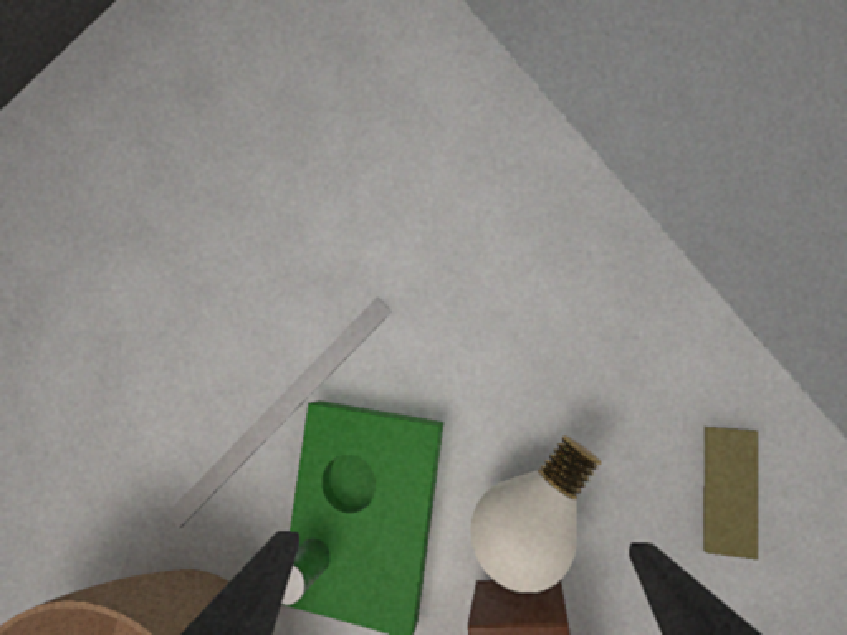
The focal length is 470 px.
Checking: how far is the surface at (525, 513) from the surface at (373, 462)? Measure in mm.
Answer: 103 mm.
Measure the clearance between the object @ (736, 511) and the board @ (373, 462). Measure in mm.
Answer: 158 mm.
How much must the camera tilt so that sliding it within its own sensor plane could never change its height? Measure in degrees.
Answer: 13°.
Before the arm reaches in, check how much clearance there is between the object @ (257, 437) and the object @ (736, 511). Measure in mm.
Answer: 208 mm.
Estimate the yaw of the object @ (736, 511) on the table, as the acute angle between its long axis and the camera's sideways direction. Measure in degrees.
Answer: 87°.
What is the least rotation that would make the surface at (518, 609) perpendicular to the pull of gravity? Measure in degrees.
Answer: 90°.
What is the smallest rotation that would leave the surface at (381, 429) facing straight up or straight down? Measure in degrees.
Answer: 0°.
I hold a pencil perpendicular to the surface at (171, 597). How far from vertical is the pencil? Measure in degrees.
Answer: 78°.
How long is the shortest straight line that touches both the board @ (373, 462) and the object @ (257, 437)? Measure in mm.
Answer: 7 mm.
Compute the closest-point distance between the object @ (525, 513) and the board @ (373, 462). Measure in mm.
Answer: 29 mm.
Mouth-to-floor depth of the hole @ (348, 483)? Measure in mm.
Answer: 13 mm.
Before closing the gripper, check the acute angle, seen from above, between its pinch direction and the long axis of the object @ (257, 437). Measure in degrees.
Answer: 46°.
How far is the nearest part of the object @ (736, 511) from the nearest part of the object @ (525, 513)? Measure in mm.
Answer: 66 mm.
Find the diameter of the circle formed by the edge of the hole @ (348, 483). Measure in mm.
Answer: 37 mm.
